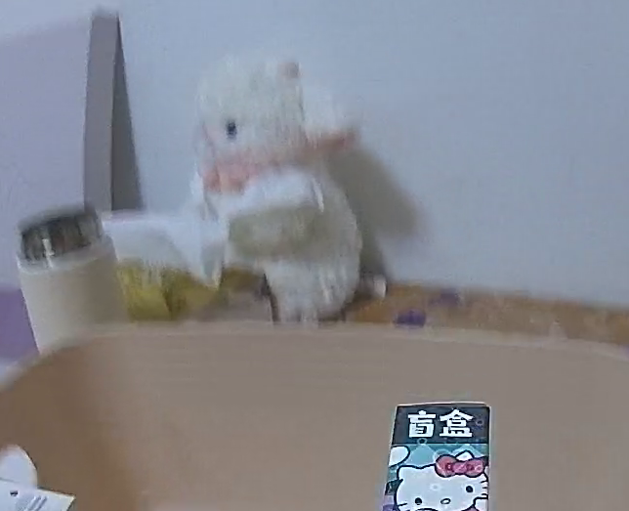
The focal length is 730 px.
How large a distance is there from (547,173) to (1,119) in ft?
1.947

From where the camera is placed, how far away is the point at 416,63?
619 millimetres

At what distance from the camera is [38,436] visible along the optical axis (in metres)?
0.334

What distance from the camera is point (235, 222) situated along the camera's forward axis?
568 mm

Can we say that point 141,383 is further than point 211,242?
No

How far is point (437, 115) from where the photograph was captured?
0.626 m

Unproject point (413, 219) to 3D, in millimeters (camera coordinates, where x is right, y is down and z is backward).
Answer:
(90, -34, -670)

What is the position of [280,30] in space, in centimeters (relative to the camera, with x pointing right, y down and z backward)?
(-3.6, -21.2, -66.6)

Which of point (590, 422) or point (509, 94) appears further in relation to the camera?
point (509, 94)

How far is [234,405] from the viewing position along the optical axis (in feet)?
1.145

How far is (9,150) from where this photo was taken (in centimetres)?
77.9

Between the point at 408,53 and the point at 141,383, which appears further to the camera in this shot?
the point at 408,53

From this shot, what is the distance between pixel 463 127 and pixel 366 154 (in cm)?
9.6

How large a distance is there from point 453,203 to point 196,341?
0.361 m

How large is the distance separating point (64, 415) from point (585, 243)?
447mm

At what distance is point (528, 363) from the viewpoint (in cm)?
29.7

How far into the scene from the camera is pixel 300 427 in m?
0.342

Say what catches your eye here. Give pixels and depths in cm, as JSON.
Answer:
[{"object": "tall Hello Kitty blind box", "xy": [439, 491], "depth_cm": 13.9}]
